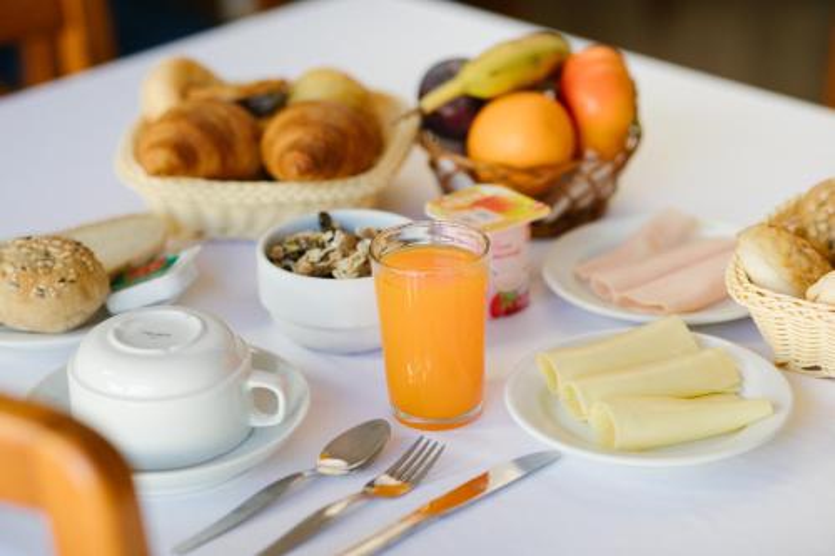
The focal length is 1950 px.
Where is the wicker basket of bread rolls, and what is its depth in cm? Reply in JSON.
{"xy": [253, 159], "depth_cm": 151.8}
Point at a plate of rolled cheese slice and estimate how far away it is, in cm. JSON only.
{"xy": [648, 398], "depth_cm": 121.6}
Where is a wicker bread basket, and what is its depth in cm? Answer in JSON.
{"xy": [263, 194], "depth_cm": 146.7}
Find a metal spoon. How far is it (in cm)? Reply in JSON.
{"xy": [326, 465], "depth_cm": 120.5}
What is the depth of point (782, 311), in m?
1.263
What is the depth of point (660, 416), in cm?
119.4
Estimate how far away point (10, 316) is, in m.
1.321
